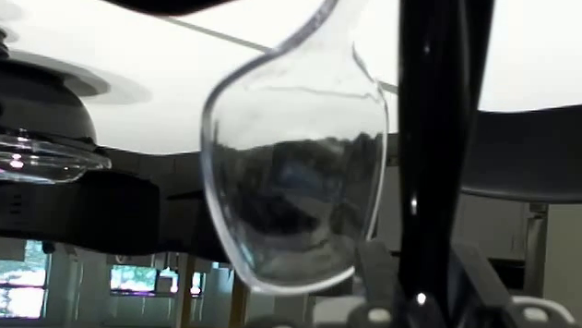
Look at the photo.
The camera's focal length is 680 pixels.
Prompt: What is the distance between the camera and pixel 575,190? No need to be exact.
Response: 98 centimetres

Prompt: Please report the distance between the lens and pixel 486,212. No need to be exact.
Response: 433 centimetres

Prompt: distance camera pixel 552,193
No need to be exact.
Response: 100 centimetres

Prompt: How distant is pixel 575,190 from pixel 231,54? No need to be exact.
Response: 58 centimetres

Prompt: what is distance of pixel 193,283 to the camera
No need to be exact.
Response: 614 centimetres

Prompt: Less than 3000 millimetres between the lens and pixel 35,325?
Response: Nope

